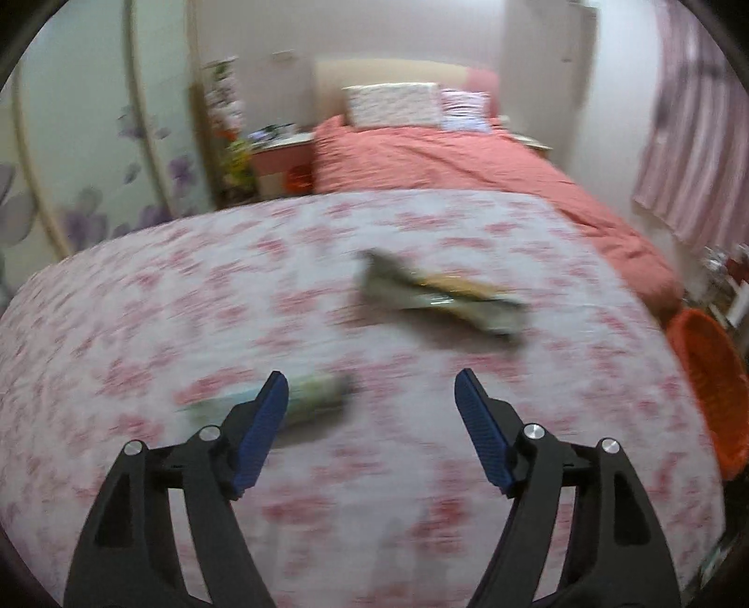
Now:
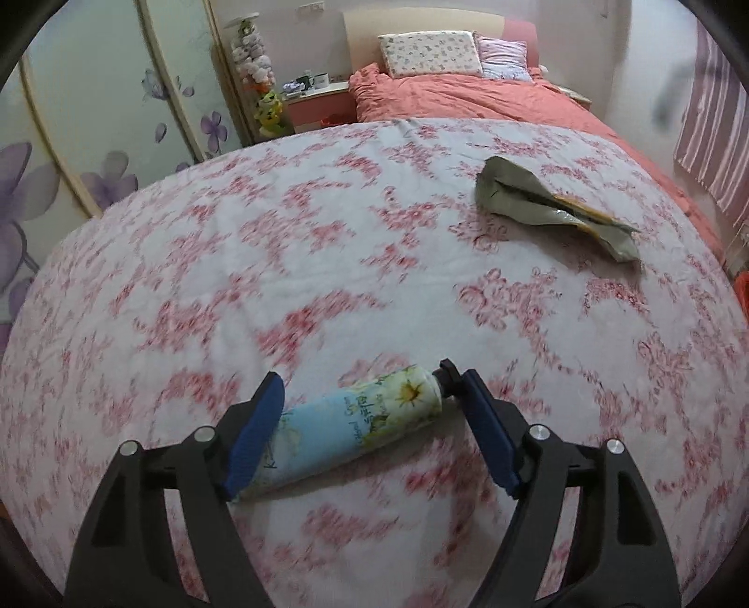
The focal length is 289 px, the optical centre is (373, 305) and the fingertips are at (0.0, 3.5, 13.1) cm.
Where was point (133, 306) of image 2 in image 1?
[93, 356]
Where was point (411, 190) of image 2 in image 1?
[308, 275]
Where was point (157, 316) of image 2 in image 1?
[111, 369]
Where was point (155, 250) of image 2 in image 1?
[111, 310]
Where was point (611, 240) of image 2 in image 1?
[484, 316]
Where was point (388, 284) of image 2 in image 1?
[268, 362]
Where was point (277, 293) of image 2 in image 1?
[192, 362]
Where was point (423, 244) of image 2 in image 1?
[301, 328]
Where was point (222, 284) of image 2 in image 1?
[158, 350]
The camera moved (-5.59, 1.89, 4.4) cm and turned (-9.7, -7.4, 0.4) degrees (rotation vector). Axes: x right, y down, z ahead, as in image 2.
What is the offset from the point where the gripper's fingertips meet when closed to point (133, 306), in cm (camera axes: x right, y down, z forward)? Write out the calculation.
In image 1: (93, 356)
Lens distortion: too large to triangulate
Estimated depth ≈ 17.3 cm
Right of the camera ≈ -19.4 cm
Down from the camera ≈ 0.0 cm
From the fingertips = (right, down, depth) - fingertips = (-19.4, 0.0, 17.3) - (0.0, 3.5, 13.1) = (-19.4, -3.5, 4.2) cm
Would closing now pinch that exact spot? no
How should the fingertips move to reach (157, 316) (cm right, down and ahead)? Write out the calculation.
In image 1: (111, 369)
Lens distortion: too large to triangulate
Estimated depth ≈ 16.3 cm
Right of the camera ≈ -15.3 cm
Down from the camera ≈ 0.8 cm
From the fingertips = (right, down, depth) - fingertips = (-15.3, 0.8, 16.3) - (0.0, 3.5, 13.1) = (-15.3, -2.7, 3.2) cm
Would closing now pinch that exact spot? no
